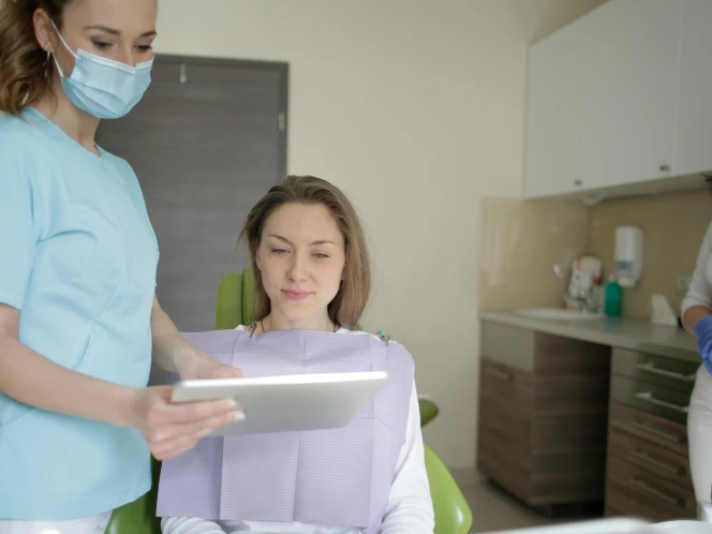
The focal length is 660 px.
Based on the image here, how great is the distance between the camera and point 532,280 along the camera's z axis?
12.5 feet

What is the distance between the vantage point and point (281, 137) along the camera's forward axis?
136 inches

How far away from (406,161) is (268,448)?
8.41 feet

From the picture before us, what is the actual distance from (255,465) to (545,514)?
2373 millimetres

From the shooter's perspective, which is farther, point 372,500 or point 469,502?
point 469,502

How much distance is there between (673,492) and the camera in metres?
2.33

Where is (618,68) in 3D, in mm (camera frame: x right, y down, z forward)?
(1203, -913, 3061)

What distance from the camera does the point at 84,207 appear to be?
36.4 inches

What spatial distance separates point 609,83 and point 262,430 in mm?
2763

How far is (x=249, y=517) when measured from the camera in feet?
3.86

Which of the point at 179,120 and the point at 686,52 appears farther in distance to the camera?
the point at 179,120

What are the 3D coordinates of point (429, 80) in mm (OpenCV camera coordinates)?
(398, -1007, 3603)

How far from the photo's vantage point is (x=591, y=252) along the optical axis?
3.85 metres

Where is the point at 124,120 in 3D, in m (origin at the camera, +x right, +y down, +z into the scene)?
(-1.13, -0.72, 3.25)

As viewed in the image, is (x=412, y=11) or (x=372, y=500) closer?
(x=372, y=500)

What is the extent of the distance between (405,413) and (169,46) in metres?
2.64

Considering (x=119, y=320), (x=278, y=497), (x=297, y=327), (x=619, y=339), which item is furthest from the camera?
(x=619, y=339)

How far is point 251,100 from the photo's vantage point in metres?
3.40

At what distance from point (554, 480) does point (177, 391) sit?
2.84 meters

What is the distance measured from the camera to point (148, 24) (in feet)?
3.33

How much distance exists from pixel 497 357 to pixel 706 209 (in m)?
1.22

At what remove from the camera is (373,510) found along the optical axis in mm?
1201

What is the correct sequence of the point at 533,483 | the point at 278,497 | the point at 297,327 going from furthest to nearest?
the point at 533,483 → the point at 297,327 → the point at 278,497
